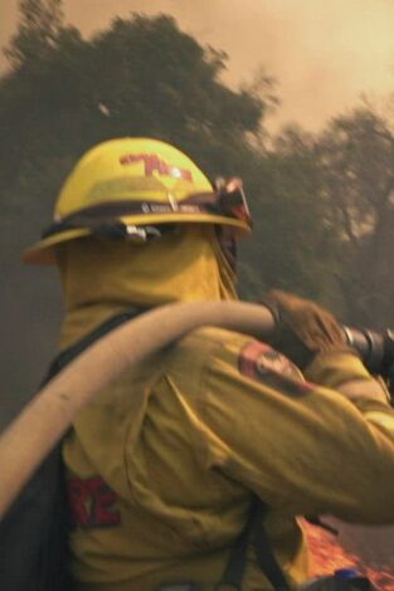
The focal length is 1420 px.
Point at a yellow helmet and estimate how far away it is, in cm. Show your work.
Position in the image: (136, 196)
Edges: (56, 206), (239, 181)
Size in pixels = sqrt((239 - 56)^2 + (206 - 181)^2) = 185 px
Real size ≈ 24.2 cm
Distance = focal length * real size / size in pixels = 1420 * 24.2 / 185 = 185.8 cm
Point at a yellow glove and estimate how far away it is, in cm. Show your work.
Position in the image: (303, 328)
Edges: (266, 297), (354, 352)
Size in pixels = sqrt((354 - 266)^2 + (352 - 297)^2) = 104 px
Real size ≈ 13.0 cm
Distance = focal length * real size / size in pixels = 1420 * 13.0 / 104 = 177.5 cm
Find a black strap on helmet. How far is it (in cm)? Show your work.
Position in the image: (140, 208)
Edges: (44, 230), (243, 200)
Size in pixels = sqrt((243 - 44)^2 + (230 - 200)^2) = 201 px
Real size ≈ 25.8 cm
Distance = focal length * real size / size in pixels = 1420 * 25.8 / 201 = 182.3 cm
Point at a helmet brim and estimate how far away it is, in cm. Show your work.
Position in the image: (72, 234)
Edges: (24, 252), (248, 224)
Size in pixels = sqrt((248 - 24)^2 + (252 - 224)^2) = 226 px
Real size ≈ 31.3 cm
Distance = focal length * real size / size in pixels = 1420 * 31.3 / 226 = 196.7 cm
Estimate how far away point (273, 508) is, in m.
1.70
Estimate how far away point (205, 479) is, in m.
1.66
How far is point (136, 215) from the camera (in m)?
1.80
